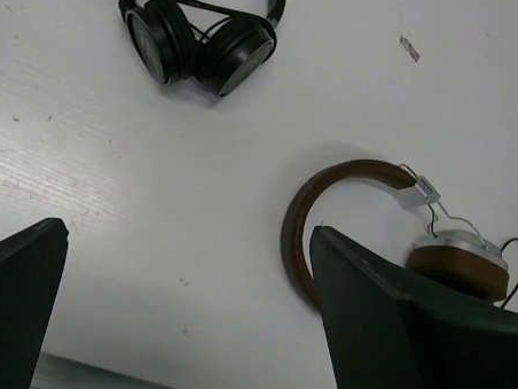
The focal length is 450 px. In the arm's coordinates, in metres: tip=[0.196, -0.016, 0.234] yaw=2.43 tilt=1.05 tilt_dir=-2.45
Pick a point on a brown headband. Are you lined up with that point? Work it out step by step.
Brown headband: at (373, 170)
Spot straight below the gripper: (115, 240)
Error right in the picture ≈ 0.225 m
Error up in the picture ≈ 0.066 m
Picture right, in the arm's axes = (cos(yaw), sin(yaw)) = (cos(2.43), sin(2.43)) = (-0.757, 0.653)
Picture up, in the arm's axes = (-sin(yaw), cos(yaw)) = (-0.653, -0.757)
Move = error right · picture right + error up · picture up = 0.225 · (-0.757, 0.653) + 0.066 · (-0.653, -0.757) = (-0.213, 0.097) m
Goal = tip + move = (0.196, -0.016) + (-0.213, 0.097) = (-0.017, 0.081) m
Distance to move = √((-0.213)² + 0.097²) = 0.234 m
Lined up (within 0.02 m)? 0.234 ≥ 0.02, so no
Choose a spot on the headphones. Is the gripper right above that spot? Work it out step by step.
Headphones: at (222, 59)
Spot straight below the gripper: (115, 240)
Error right in the picture ≈ 0.069 m
Error up in the picture ≈ 0.139 m
Picture right, in the arm's axes = (cos(yaw), sin(yaw)) = (cos(2.43), sin(2.43)) = (-0.757, 0.653)
Picture up, in the arm's axes = (-sin(yaw), cos(yaw)) = (-0.653, -0.757)
Move = error right · picture right + error up · picture up = 0.069 · (-0.757, 0.653) + 0.139 · (-0.653, -0.757) = (-0.143, -0.060) m
Goal = tip + move = (0.196, -0.016) + (-0.143, -0.060) = (0.053, -0.076) m
Distance to move = √((-0.143)² + (-0.060)²) = 0.155 m
Lined up (within 0.02 m)? 0.155 ≥ 0.02, so no
